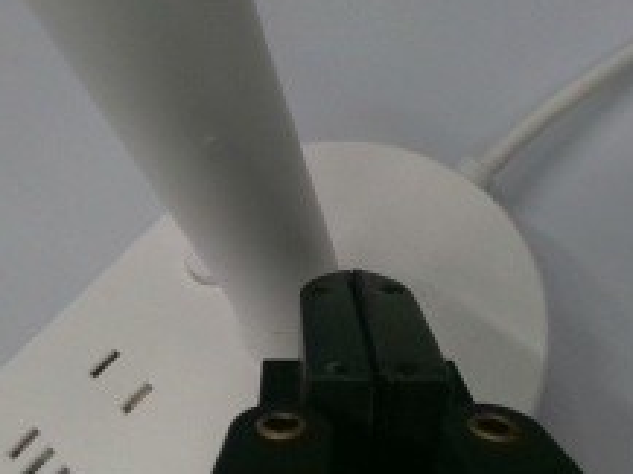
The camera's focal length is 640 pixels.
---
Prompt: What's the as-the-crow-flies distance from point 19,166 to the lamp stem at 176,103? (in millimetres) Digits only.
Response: 181

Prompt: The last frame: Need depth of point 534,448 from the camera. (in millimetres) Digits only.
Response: 65

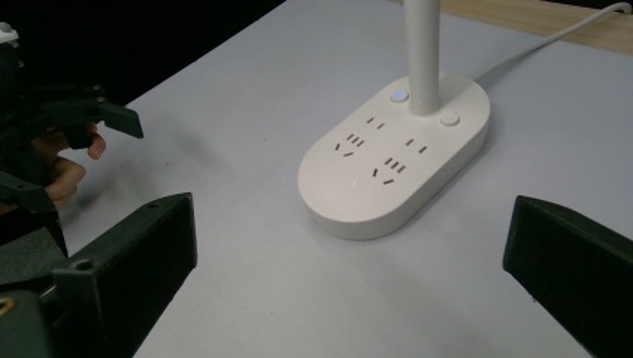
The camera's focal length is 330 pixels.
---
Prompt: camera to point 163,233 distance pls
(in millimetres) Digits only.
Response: 76

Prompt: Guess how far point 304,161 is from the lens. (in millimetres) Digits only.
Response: 274

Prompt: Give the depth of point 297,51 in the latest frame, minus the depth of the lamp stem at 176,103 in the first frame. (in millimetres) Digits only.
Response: 374

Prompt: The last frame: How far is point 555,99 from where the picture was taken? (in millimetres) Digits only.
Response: 279

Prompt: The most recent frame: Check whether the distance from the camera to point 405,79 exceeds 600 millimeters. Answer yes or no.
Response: no

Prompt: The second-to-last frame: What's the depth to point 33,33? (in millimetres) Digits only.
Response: 269

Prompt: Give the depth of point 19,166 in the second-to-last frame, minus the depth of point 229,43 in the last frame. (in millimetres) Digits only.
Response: -293

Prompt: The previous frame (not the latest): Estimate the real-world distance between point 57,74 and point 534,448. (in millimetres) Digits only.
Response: 240

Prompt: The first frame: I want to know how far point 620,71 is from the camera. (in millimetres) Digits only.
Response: 191

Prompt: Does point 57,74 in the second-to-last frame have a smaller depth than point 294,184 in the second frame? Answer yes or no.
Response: yes

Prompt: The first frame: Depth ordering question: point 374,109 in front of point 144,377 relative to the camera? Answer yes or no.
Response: no

